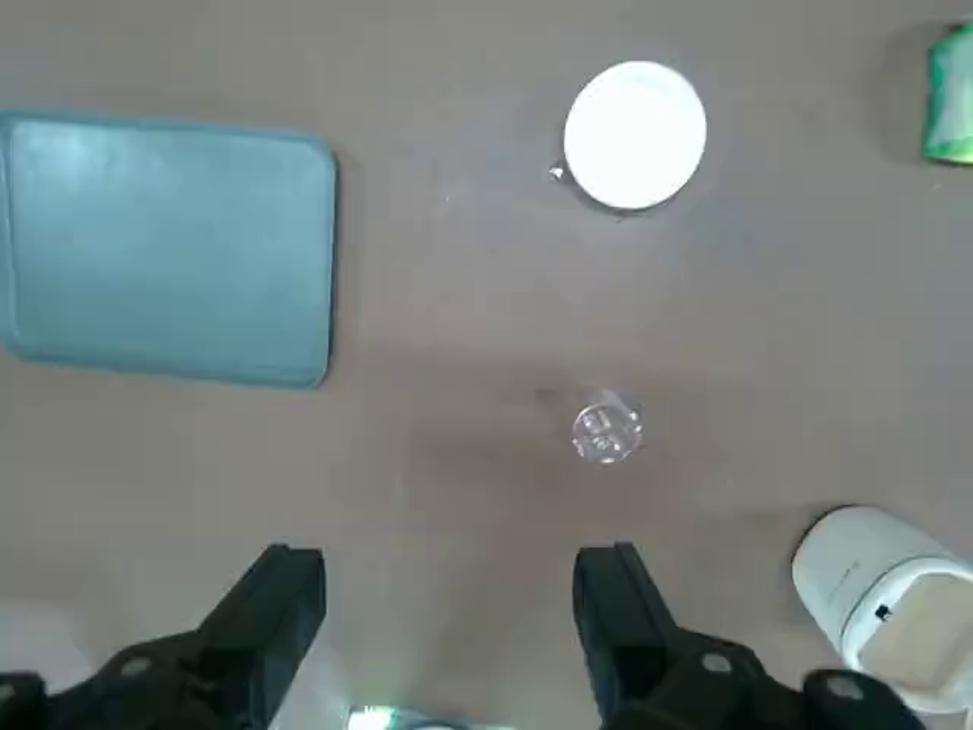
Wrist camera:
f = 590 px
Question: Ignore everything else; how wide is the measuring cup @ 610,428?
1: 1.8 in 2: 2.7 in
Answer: 2: 2.7 in

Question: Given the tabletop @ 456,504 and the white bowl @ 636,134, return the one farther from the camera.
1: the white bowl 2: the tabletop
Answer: 2: the tabletop

